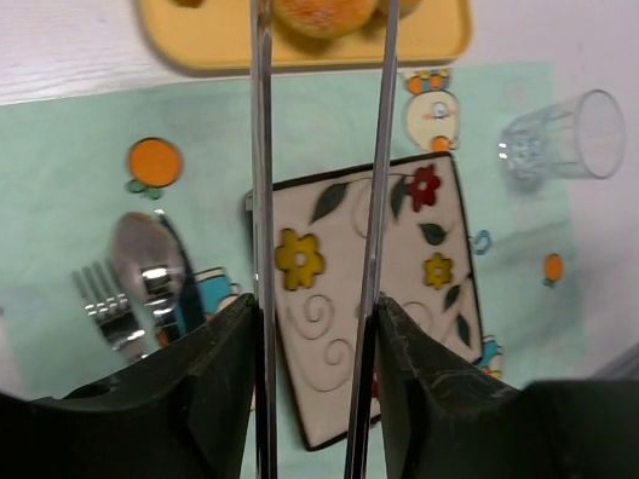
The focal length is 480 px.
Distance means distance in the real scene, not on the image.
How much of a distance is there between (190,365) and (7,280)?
0.250 meters

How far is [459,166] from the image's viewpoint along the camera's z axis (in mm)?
467

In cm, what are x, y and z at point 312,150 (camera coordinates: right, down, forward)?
(-0.5, -7.1, 38.5)

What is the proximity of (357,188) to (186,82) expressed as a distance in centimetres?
15.1

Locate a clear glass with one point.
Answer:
[562,139]

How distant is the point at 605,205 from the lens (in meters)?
0.598

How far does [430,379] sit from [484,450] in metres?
0.034

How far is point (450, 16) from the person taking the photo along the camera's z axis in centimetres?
45.9

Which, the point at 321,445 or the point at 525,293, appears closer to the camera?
the point at 321,445

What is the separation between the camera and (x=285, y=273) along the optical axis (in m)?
0.359

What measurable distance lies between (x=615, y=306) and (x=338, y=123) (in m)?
0.474

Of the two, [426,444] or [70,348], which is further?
[70,348]

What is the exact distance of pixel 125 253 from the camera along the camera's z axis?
31.1 centimetres

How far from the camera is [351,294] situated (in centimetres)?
39.5

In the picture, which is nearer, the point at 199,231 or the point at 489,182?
the point at 199,231

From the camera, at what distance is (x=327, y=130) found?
1.284 feet

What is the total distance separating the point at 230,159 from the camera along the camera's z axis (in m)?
0.351

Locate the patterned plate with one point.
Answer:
[355, 283]

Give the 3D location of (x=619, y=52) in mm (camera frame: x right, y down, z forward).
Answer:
(392, -245, 611)
